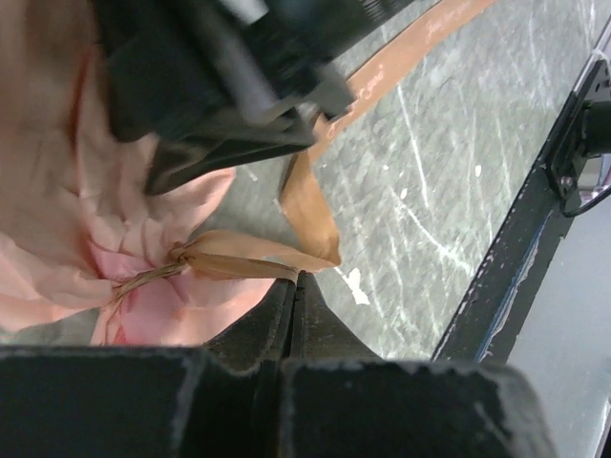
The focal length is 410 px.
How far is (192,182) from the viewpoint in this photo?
0.20 meters

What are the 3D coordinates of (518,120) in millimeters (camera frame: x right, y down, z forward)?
(220, -112, 417)

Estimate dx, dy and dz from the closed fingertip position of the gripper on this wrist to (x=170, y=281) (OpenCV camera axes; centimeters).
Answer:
(-5.8, 0.5, 3.5)

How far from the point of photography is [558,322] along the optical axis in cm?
52.4

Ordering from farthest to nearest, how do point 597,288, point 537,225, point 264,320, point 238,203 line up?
point 597,288 → point 537,225 → point 238,203 → point 264,320

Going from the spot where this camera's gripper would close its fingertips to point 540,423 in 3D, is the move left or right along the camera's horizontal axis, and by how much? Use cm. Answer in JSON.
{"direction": "right", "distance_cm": 2.0}

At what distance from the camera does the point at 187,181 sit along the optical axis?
0.18 m

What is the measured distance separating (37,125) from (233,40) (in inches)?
4.34

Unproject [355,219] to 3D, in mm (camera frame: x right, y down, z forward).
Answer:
(36, -6, 294)

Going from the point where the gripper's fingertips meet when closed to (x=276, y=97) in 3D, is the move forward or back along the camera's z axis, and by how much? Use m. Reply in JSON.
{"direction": "back", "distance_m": 0.063}

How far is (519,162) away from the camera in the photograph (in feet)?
1.40

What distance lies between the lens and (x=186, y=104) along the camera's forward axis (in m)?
0.09

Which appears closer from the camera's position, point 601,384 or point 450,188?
point 450,188

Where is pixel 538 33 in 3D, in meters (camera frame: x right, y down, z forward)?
(0.248, -0.207, 0.428)

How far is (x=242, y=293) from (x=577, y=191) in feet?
1.55

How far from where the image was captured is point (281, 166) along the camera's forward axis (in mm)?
252

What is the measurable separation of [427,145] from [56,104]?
262mm

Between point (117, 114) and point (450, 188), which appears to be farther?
point (450, 188)

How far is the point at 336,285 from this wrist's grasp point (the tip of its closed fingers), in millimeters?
144

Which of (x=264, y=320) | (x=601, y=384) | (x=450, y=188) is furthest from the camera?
(x=601, y=384)

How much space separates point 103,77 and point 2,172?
0.174 ft

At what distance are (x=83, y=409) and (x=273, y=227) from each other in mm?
223

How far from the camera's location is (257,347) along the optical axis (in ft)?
0.26

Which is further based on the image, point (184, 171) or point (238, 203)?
point (238, 203)

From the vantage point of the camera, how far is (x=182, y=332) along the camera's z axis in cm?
18.6

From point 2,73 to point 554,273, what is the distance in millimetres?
556

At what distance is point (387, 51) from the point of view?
29.6cm
